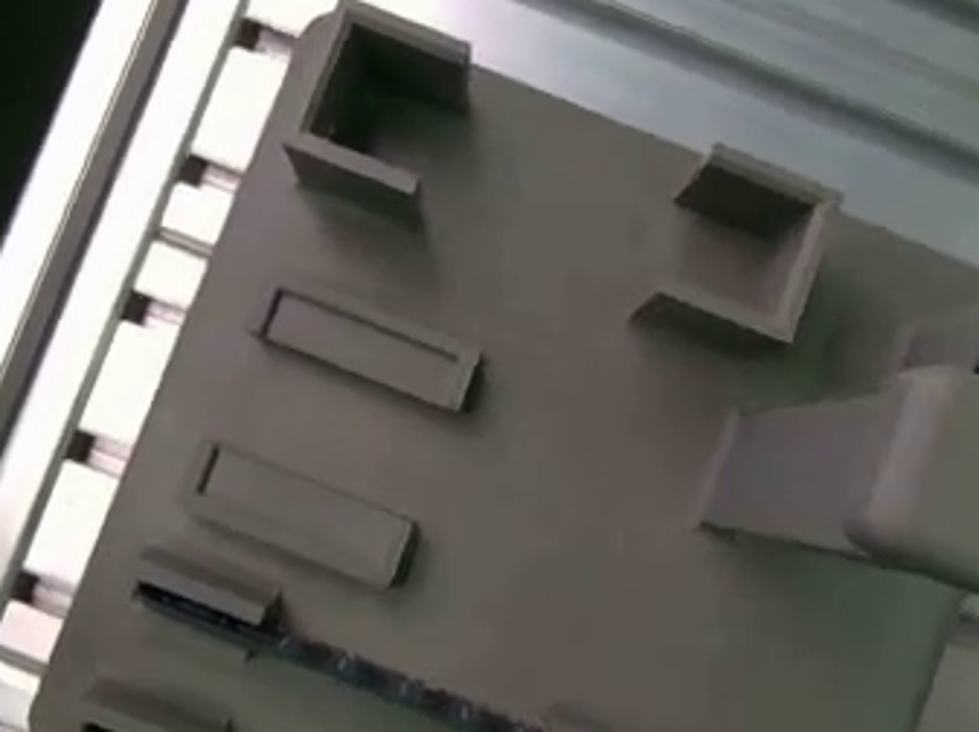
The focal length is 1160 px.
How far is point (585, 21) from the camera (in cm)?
31.5
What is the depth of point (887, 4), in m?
0.315
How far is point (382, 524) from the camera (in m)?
0.290
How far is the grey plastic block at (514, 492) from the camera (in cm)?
30.5
